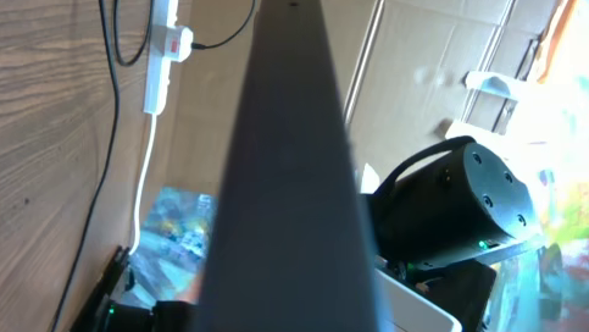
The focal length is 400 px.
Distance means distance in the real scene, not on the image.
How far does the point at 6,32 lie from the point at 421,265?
0.961 feet

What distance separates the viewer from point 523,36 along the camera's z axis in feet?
3.32

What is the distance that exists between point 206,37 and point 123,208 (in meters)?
0.49

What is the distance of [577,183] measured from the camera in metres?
1.18

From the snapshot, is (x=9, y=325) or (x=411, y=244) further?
(x=9, y=325)

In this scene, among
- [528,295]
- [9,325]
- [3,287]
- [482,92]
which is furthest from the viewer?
[528,295]

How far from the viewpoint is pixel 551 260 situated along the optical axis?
1282 millimetres

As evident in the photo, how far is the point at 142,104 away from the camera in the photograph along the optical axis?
0.62 meters

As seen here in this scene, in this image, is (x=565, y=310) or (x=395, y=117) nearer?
(x=395, y=117)

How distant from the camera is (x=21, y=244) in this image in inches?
12.24

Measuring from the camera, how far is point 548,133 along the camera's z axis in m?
1.11

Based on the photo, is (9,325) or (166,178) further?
(166,178)

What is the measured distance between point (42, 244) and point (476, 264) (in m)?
0.36

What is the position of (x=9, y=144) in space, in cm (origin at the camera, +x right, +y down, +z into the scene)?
(-20.1, -1.5, 26.0)

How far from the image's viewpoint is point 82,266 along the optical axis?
1.578 ft

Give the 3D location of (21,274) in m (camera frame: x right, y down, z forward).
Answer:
(-0.233, 0.092, 0.320)

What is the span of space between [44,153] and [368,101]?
835mm

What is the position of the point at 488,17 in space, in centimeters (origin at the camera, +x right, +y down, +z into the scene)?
(46.8, -36.1, 98.6)

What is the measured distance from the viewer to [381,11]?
0.95 m

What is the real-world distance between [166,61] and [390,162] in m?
0.69

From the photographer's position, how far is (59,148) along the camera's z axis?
1.127ft

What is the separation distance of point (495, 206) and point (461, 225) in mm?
19

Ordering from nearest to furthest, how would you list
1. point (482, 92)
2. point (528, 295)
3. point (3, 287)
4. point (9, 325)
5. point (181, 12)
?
1. point (3, 287)
2. point (9, 325)
3. point (181, 12)
4. point (482, 92)
5. point (528, 295)
